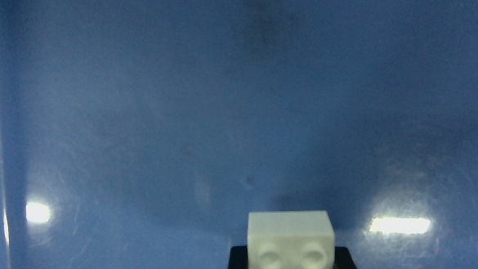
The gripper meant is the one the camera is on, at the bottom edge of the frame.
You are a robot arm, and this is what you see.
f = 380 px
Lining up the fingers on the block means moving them zero centimetres to the left and two centimetres up.
